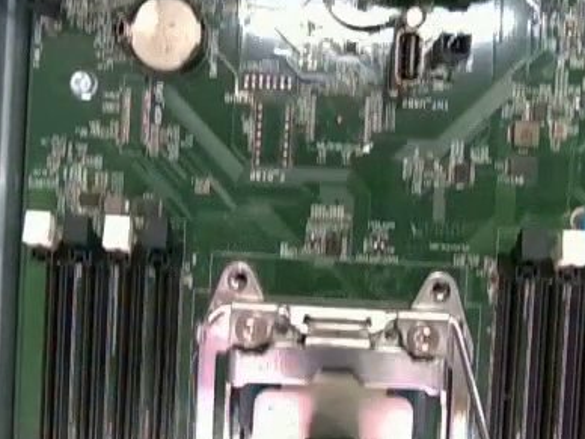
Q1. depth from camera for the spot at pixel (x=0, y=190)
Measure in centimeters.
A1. I'd estimate 16.2 centimeters.

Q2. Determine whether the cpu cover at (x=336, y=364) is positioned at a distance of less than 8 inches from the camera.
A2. yes

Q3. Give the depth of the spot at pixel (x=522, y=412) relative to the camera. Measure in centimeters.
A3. Close to 16.2 centimeters.

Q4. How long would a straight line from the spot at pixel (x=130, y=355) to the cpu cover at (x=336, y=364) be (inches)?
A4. Estimated: 2.3 inches.

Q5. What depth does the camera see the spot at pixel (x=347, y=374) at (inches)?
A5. It's about 6.3 inches away.

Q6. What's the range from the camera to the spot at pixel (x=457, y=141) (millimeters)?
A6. Its depth is about 164 millimeters.

